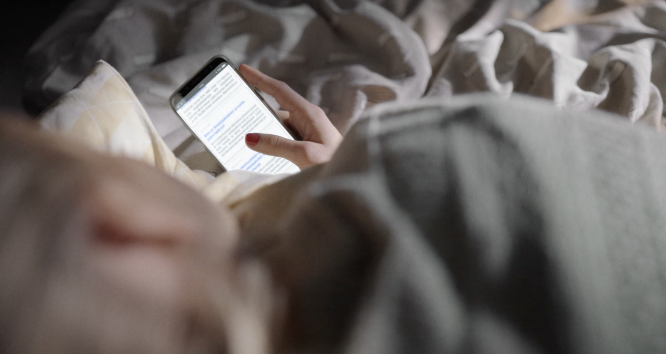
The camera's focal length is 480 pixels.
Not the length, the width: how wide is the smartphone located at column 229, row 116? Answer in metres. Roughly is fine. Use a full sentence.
To grasp the smartphone located at column 229, row 116, the gripper must open about 0.07 m.
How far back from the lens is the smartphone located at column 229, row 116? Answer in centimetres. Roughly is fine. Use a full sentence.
The distance between the lens and the smartphone located at column 229, row 116 is 45 cm.
